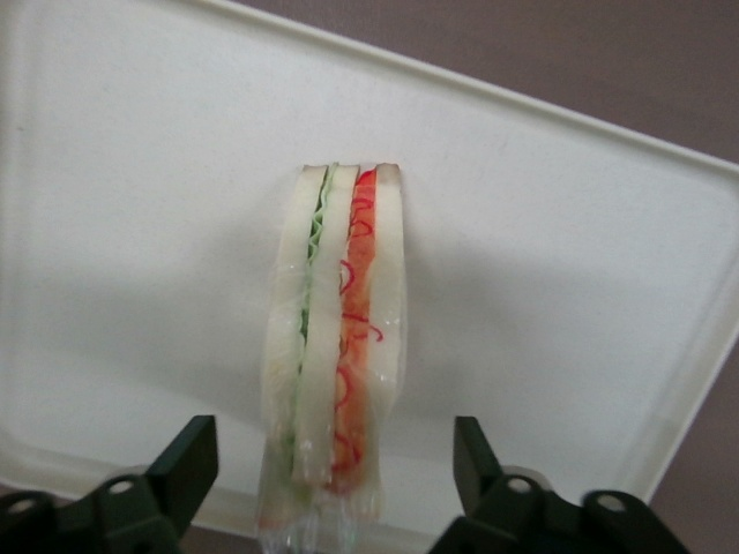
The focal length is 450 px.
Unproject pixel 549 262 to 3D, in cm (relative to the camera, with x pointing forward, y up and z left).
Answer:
(22.7, 1.0, -9.0)

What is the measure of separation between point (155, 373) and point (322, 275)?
13.1 cm

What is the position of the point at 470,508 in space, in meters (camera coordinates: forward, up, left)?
(0.122, -0.062, -0.027)

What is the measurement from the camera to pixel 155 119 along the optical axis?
0.206 m

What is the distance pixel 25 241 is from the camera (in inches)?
8.64

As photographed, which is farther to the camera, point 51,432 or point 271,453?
point 51,432

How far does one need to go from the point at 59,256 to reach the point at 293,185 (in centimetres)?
12.3

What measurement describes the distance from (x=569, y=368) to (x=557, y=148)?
11.7 cm

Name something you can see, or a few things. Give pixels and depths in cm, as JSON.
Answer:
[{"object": "tray", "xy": [140, 173], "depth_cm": 21.2}, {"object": "sandwich", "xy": [336, 335], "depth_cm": 15.6}]

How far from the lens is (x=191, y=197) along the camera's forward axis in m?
0.216

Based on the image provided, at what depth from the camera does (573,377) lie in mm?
245

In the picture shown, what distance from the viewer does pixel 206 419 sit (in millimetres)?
143

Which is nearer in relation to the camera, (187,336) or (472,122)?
(472,122)

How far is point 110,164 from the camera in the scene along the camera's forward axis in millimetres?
211

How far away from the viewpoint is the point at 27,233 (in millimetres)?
218

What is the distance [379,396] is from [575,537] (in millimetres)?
68

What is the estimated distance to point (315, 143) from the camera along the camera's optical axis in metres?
0.210

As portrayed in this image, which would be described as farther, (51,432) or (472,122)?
(51,432)
